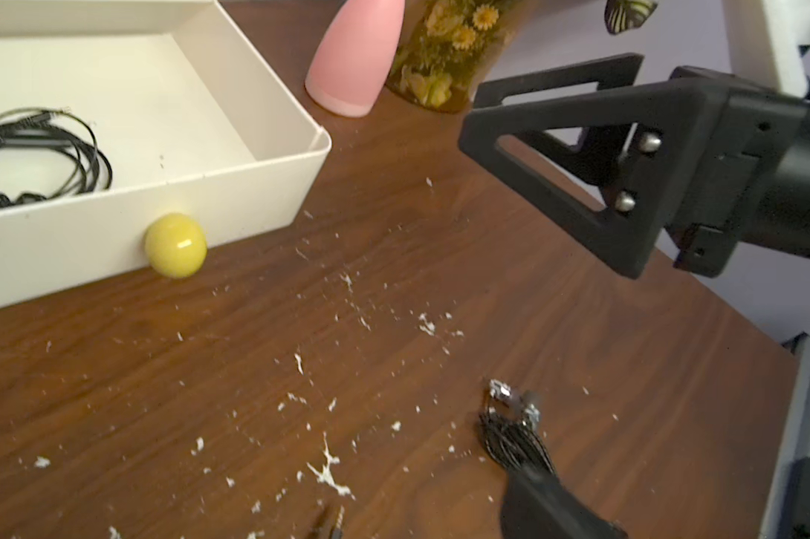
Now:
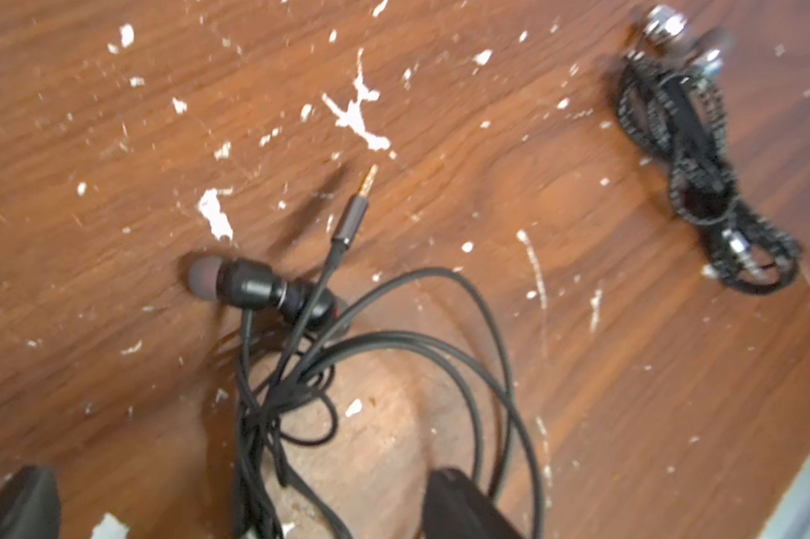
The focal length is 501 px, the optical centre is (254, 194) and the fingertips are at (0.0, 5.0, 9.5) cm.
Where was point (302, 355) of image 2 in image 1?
out of view
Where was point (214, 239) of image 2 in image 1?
out of view
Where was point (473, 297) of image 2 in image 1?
out of view
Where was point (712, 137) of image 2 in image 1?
[543, 461]
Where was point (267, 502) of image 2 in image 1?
out of view
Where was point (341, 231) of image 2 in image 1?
out of view
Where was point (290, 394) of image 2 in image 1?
out of view
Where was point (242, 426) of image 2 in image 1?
out of view
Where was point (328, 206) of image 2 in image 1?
[320, 536]
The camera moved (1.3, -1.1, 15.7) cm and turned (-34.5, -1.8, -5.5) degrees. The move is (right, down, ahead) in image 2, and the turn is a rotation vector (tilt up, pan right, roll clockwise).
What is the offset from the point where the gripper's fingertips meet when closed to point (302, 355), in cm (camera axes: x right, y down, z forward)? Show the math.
Same point in image 1: out of view, so can't triangulate
Estimated depth ≈ 12.9 cm
Right of the camera ≈ 1.2 cm
Down from the camera ≈ 3.9 cm
From the fingertips = (right, down, depth) - fingertips = (1.2, 3.9, 12.9) - (0.0, 5.0, 9.5) = (1.2, -1.1, 3.4) cm
Between the fingers? no
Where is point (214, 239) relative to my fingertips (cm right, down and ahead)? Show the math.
Same point in image 1: out of view, so can't triangulate
Estimated depth ≈ 14.2 cm
Right of the camera = (x - centre x) · depth / focal length = (214 - 254) · 14.2 / 501 = -1.1 cm
Down from the camera = (y - centre y) · depth / focal length = (239 - 194) · 14.2 / 501 = 1.3 cm
From the fingertips = (right, down, depth) - fingertips = (-1.1, 1.3, 14.2) - (0.0, 5.0, 9.5) = (-1.1, -3.7, 4.7) cm
Between the fingers? no
